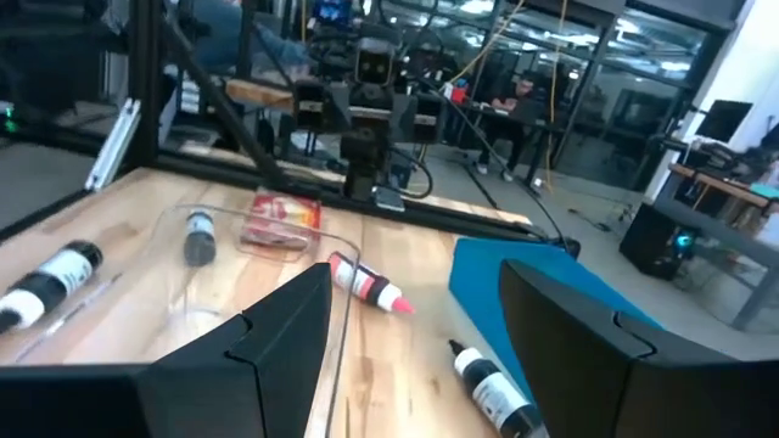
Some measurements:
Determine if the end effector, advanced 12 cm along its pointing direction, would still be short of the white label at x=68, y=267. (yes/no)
Yes.
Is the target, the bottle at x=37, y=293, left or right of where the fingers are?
Left.
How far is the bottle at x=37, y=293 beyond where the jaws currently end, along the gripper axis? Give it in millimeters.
174 mm.
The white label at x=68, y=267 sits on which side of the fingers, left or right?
Left.
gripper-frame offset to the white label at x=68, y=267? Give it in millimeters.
294 mm to the left, then 109 mm down, then 211 mm forward.
